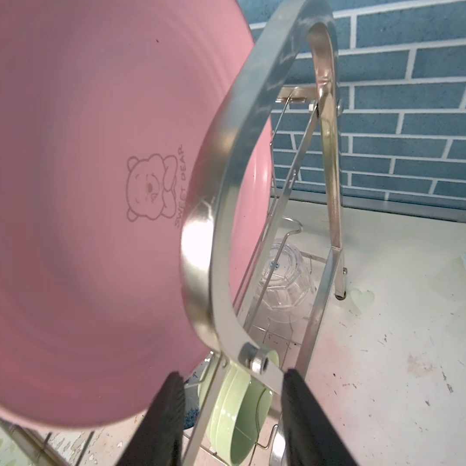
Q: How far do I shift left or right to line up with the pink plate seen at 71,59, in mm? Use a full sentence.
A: To be in line with the pink plate seen at 71,59, the fingertips should slide 54 millimetres to the left.
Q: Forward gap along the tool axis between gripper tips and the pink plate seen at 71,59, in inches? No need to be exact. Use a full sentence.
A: The gripper's remaining advance to be level with the pink plate seen at 71,59 is 2 inches.
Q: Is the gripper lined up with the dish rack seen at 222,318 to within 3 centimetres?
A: yes
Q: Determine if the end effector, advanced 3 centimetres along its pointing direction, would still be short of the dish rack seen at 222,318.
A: no
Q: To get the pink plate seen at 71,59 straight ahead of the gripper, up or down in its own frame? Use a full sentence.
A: In gripper coordinates, pointing straight at the pink plate seen at 71,59 requires the gripper to move up.
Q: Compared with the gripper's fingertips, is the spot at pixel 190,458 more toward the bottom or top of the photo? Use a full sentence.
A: The spot at pixel 190,458 is nearer the bottom of the photo than the gripper's fingertips.
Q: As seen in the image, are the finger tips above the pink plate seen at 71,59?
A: No.
